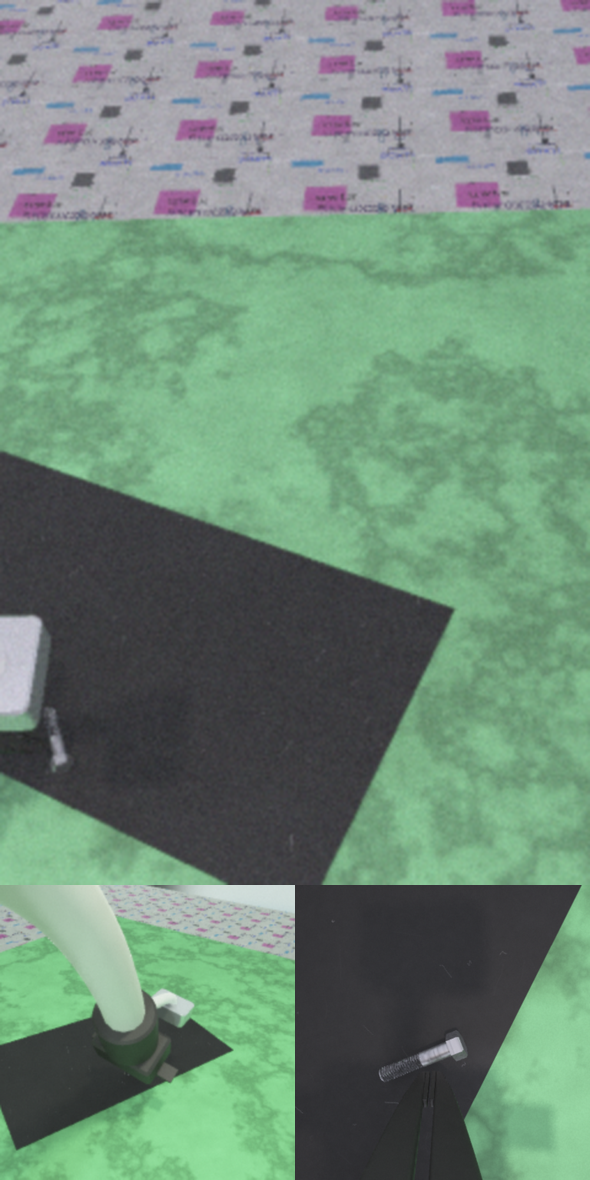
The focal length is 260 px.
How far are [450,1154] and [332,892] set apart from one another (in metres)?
0.152

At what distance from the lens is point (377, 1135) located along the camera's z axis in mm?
144

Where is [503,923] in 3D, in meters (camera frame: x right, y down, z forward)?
(0.031, -0.055, 0.129)

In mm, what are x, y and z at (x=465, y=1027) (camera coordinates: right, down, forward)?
(12, -3, 133)

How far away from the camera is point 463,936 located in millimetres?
134

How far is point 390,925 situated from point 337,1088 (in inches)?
3.78

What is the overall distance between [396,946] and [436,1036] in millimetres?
54

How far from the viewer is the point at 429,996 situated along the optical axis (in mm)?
138

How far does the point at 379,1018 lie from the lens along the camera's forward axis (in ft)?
0.474

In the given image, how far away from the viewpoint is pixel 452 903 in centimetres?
13.5

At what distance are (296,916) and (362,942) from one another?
0.149ft

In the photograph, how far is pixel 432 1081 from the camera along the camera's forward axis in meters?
0.117

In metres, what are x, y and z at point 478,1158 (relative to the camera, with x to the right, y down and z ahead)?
(0.019, 0.065, 0.133)

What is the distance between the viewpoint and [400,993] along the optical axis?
0.142m

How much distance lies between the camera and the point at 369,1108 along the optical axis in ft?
0.477

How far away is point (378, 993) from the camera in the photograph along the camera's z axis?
0.474 feet
